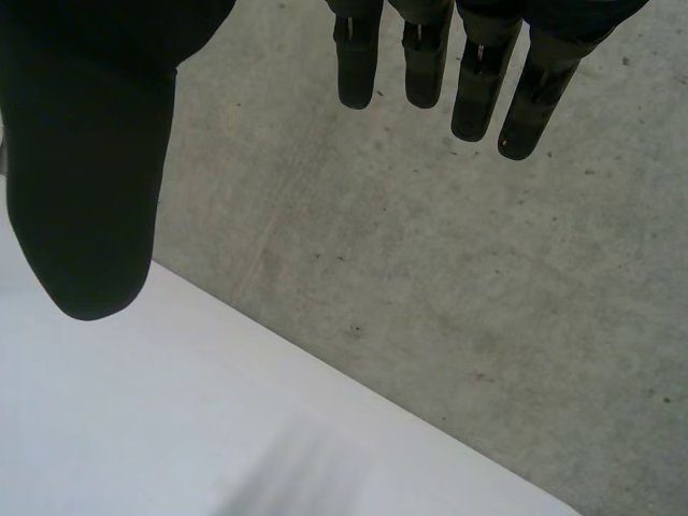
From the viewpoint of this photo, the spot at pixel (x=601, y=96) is 23.0 inches away.
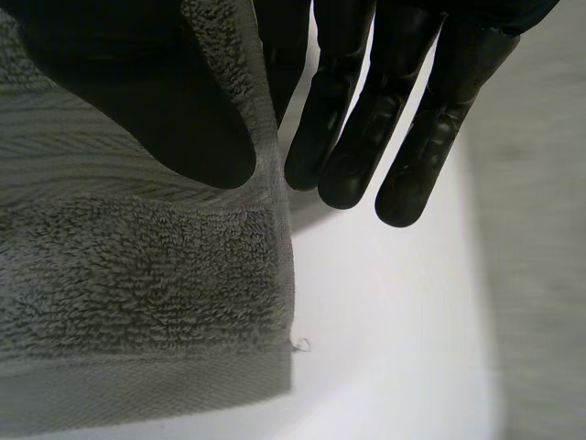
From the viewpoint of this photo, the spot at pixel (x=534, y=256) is 20.8 inches away.
